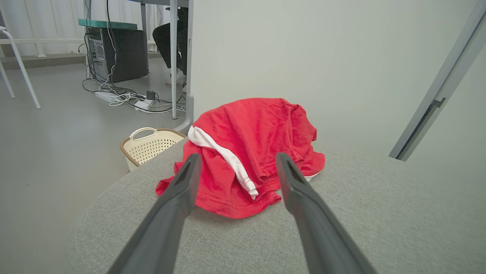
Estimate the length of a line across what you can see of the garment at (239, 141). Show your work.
Actual span ≈ 17.2 cm
Endpoints: (216, 108), (280, 200)
Span in the image = sqrt((280 - 216)^2 + (200 - 108)^2) = 112 px
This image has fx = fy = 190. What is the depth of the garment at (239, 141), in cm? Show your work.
Depth = focal length * actual span / span in the image = 190 * 17.2 / 112 = 29.2 cm
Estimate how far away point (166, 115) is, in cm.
138.6
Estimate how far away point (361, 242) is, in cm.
21.3
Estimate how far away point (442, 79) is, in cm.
57.4
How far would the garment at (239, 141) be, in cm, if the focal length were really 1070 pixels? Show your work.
Depth = focal length * actual span / span in the image = 1070 * 17.2 / 112 = 164.3 cm
